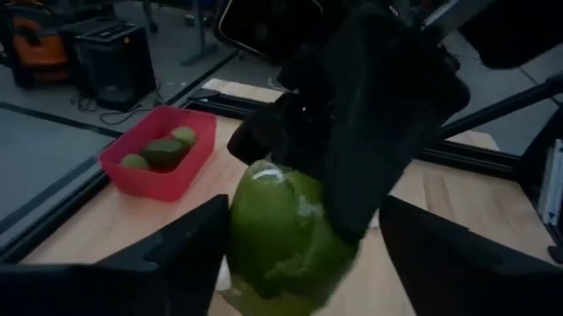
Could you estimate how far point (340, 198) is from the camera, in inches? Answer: about 3 inches
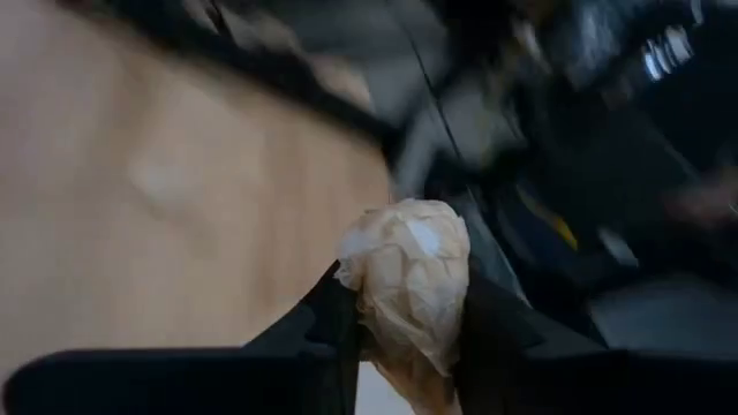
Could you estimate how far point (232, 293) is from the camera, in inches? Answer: about 12 inches
